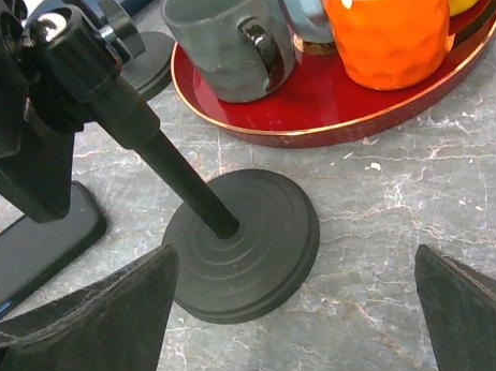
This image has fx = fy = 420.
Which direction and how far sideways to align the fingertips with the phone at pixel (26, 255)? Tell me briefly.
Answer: 9 in left, approximately.
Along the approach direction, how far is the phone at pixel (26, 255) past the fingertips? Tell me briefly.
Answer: Close to 4 in.
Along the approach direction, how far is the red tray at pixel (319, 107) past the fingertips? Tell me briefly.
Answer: About 8 in.
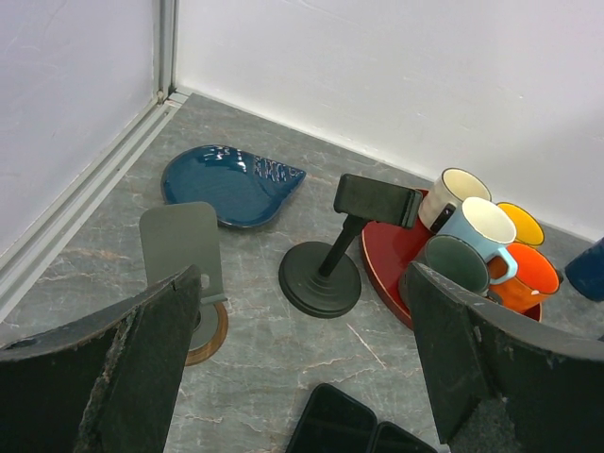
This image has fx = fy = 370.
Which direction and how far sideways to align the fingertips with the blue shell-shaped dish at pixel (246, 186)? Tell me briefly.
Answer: 3 in left, approximately.
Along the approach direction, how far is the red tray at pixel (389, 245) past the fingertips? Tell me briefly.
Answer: Close to 10 in.
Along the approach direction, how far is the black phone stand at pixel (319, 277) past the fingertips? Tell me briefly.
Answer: About 7 in.
